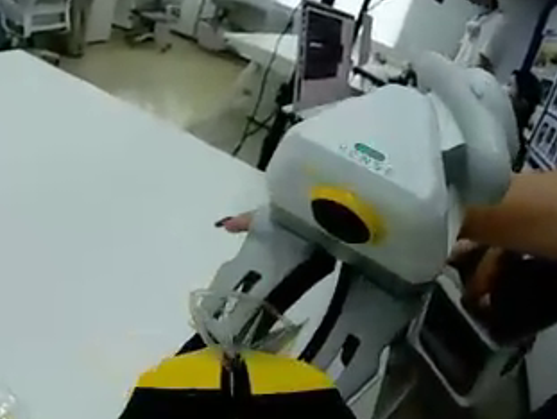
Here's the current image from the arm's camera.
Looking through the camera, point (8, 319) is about 31.1 centimetres away.
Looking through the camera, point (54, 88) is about 76.1 centimetres away.
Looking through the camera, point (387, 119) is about 11.8 centimetres away.
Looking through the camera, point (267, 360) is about 10.1 centimetres away.
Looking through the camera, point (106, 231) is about 47.7 centimetres away.
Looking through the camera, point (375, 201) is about 11.0 centimetres away.
